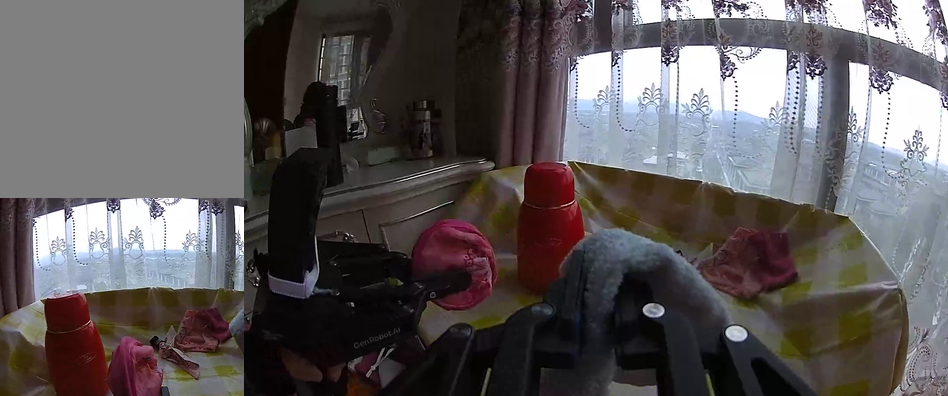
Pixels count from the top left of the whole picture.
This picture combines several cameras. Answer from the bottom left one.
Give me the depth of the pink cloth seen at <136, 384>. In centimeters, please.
Maybe 8.7 centimeters.

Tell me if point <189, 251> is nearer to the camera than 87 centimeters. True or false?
true

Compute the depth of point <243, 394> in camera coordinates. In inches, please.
Close to 12.6 inches.

